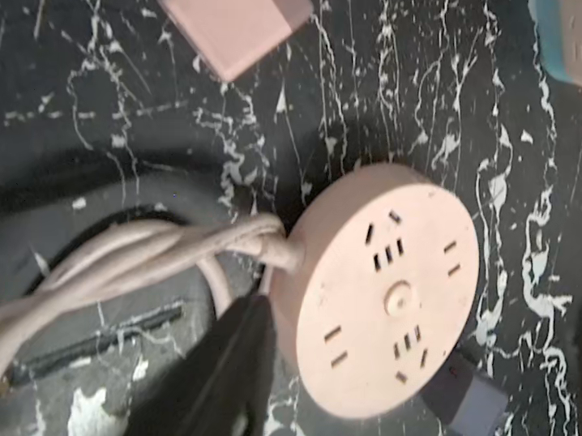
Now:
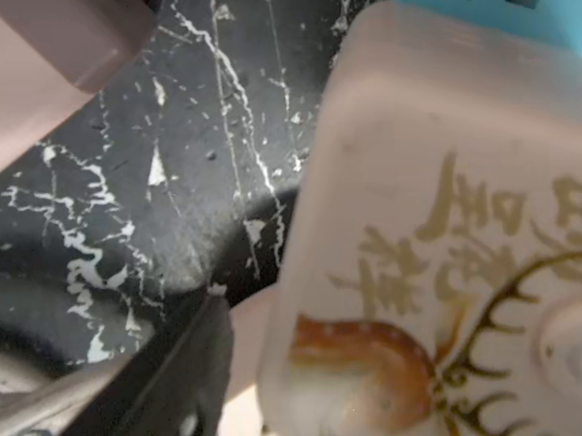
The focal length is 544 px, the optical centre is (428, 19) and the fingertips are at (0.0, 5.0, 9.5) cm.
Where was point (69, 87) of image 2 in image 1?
[286, 26]
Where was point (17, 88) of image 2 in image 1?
[262, 26]
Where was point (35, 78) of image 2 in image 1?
[272, 21]
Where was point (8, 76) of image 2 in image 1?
[259, 19]
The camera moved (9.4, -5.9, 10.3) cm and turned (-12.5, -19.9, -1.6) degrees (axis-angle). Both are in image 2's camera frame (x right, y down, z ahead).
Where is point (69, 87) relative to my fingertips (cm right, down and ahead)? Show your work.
Match in image 1: (286, 26)
Lens distortion: small
With the camera's turn undone = (286, 26) rotated by (12.5, 19.9, 1.6) degrees = (479, -95)
Parallax in x = 479 − 69 = 410 px
Pixels from centre = 479 − 428 = 51 px
Depth = (focal length × move right − pixels from centre × move ahead) ÷ parallax = (544 × 9.4 − 51 × 10.3) ÷ 410 = (5113.6 − 525.3) ÷ 410 = 4588.3 ÷ 410 = 11.2 cm
Right of the camera = (x − centre x) × depth ÷ focal length = (69 − 428) × 11.2 ÷ 544 = -7.4 cm
Down from the camera = (y − centre y) × depth ÷ focal length = (87 − 19) × 11.2 ÷ 544 = 1.4 cm
From the fingertips = (right, down, depth) − fingertips = (-7.4, 1.4, 11.2) − (0.0, 5.0, 9.5) = (-7.4, -3.6, 1.7) cm
If I closed now, would that point be between the fingertips? no
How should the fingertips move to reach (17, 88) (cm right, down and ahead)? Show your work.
Match in image 1: (262, 26)
Lens distortion: small
With the camera's turn undone = (262, 26) rotated by (12.5, 19.9, 1.6) degrees = (457, -95)
Parallax in x = 457 − 17 = 440 px
Pixels from centre = 457 − 428 = 29 px
Depth = (focal length × move right − pixels from centre × move ahead) ÷ parallax = (544 × 9.4 − 29 × 10.3) ÷ 440 = (5113.6 − 298.7) ÷ 440 = 4814.9 ÷ 440 = 10.9 cm
Right of the camera = (x − centre x) × depth ÷ focal length = (17 − 428) × 10.9 ÷ 544 = -8.2 cm
Down from the camera = (y − centre y) × depth ÷ focal length = (88 − 19) × 10.9 ÷ 544 = 1.4 cm
From the fingertips = (right, down, depth) − fingertips = (-8.2, 1.4, 10.9) − (0.0, 5.0, 9.5) = (-8.2, -3.6, 1.4) cm
If I closed now, would that point be between the fingertips? no
